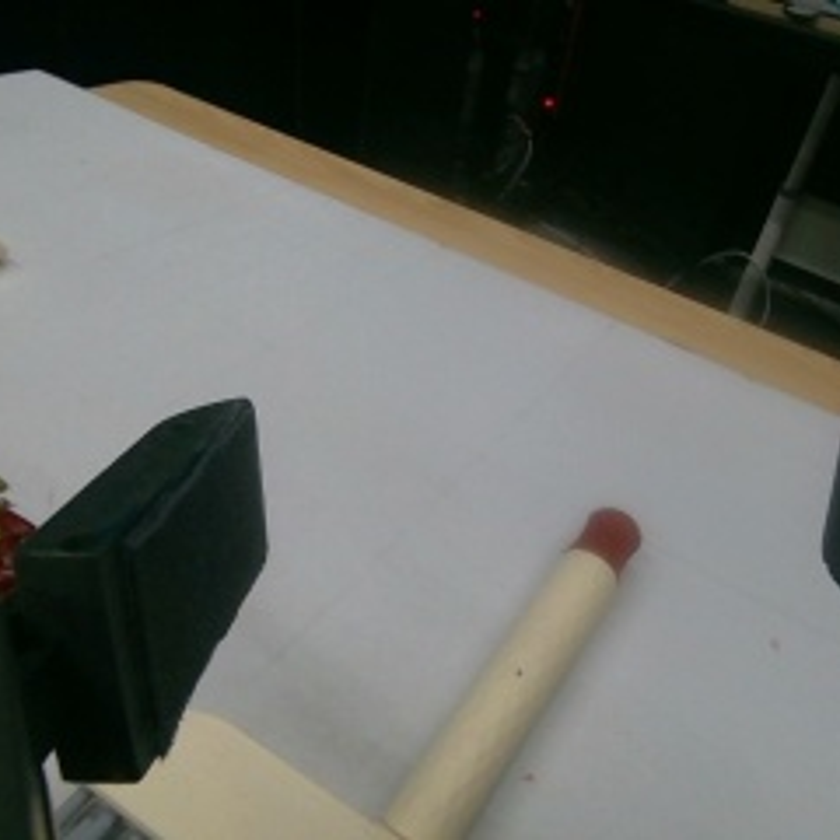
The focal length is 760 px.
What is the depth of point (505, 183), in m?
1.922
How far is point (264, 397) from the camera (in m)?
0.337
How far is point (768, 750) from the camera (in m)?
0.241
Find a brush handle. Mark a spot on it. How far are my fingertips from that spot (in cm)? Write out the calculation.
Where the fingertips would meet: at (545, 464), depth ≈ 11.2 cm
Brush handle: at (456, 771), depth ≈ 19.8 cm
Ahead = object depth − fingertip depth = 19.8 − 11.2 = 8.6 cm
Right of the fingertips ≈ -1.6 cm
Down from the fingertips ≈ 8.5 cm
Total distance = √(ahead² + right² + down²) = √(8.6² + (-1.6)² + 8.5²) = 12.2 cm
